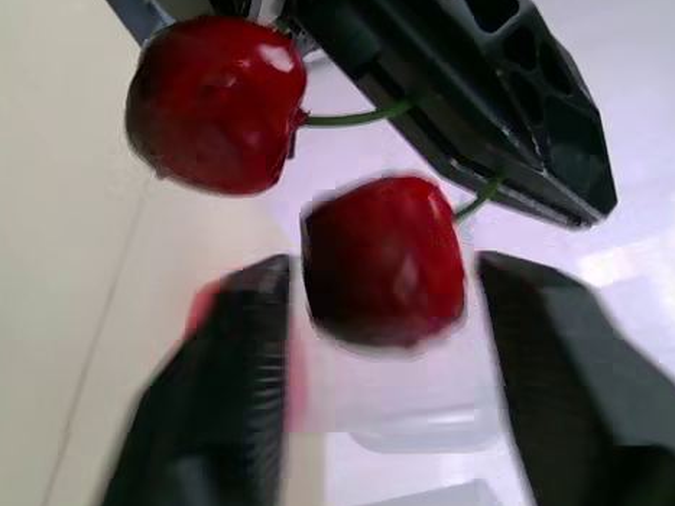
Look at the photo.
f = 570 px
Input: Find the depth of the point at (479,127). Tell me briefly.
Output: Estimated at 90 mm.
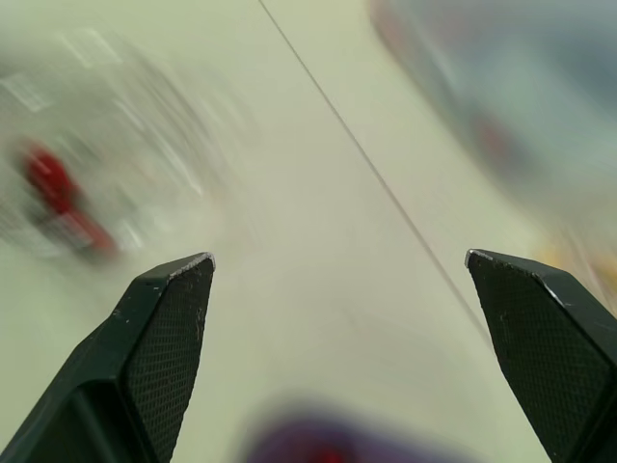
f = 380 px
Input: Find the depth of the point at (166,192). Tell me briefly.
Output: Estimated at 312 mm.
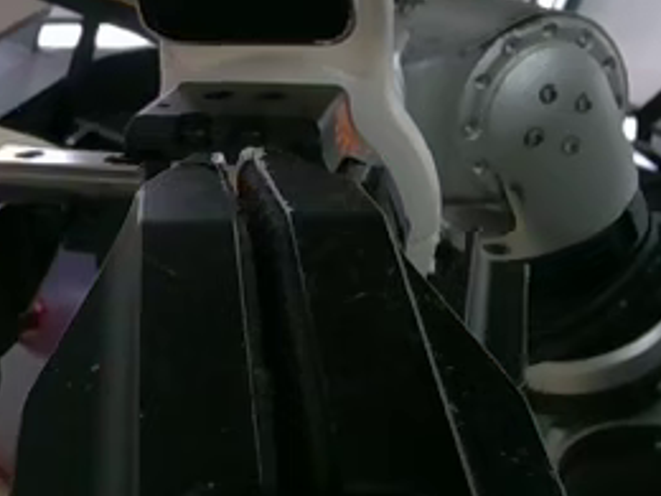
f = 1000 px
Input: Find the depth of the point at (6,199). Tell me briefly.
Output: Estimated at 158 mm.
